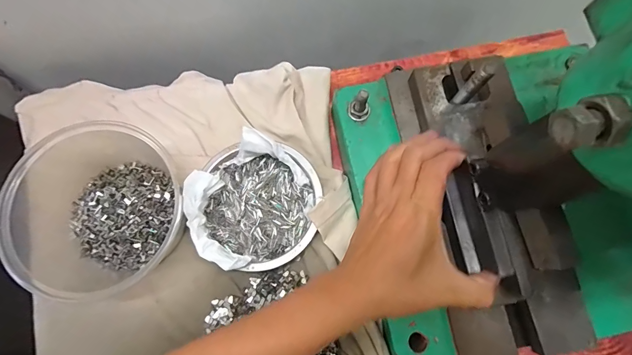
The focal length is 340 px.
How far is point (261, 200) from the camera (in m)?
0.310
